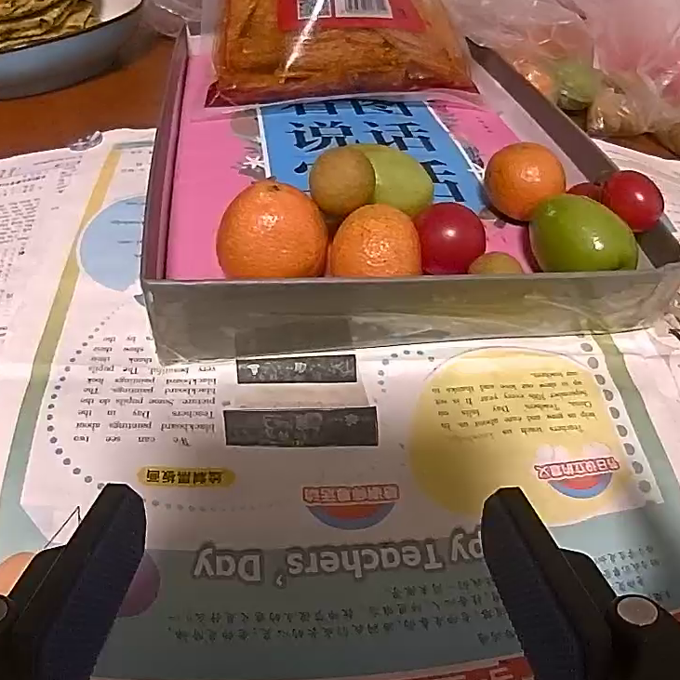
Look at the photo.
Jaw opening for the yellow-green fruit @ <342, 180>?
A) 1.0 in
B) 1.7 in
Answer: A
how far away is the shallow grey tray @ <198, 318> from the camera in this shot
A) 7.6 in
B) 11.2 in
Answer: A
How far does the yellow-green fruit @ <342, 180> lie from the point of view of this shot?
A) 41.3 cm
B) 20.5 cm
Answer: B
